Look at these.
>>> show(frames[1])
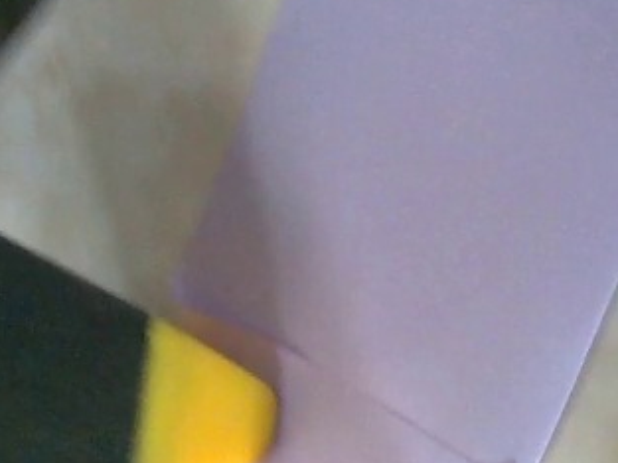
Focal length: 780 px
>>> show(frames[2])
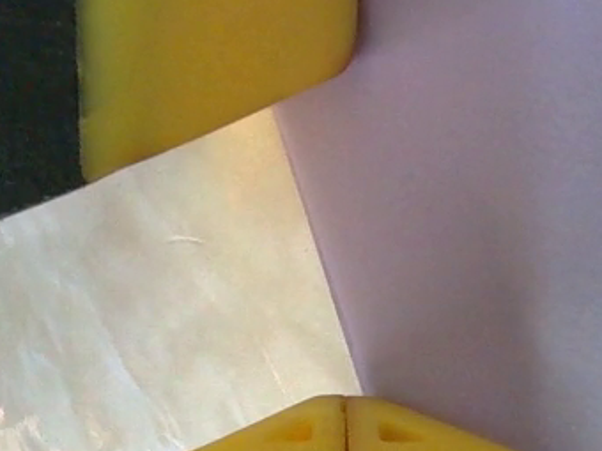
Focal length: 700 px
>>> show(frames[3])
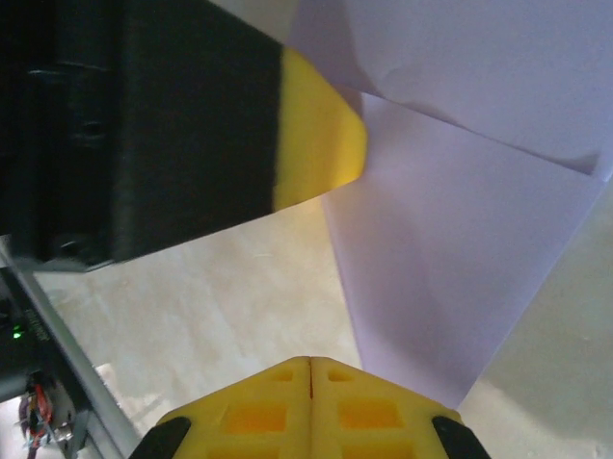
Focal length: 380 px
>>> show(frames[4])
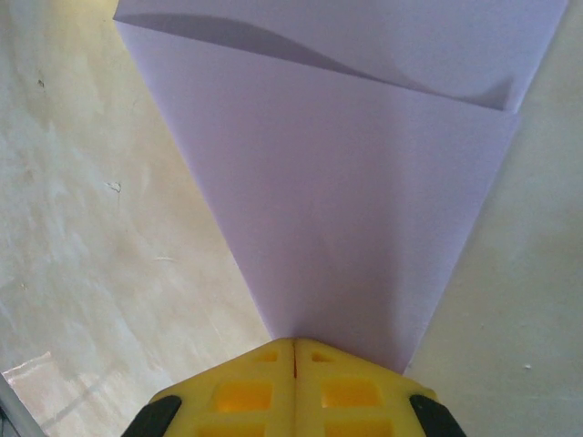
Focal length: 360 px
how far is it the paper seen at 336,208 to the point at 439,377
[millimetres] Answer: roughly 42 millimetres
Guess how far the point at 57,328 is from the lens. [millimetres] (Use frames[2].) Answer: That's 170 millimetres.
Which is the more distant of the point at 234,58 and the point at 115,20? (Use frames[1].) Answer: The point at 115,20 is the more distant one.
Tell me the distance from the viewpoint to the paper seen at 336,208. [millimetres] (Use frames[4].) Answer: Approximately 79 millimetres.
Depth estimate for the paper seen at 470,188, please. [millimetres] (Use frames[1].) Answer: Around 147 millimetres.
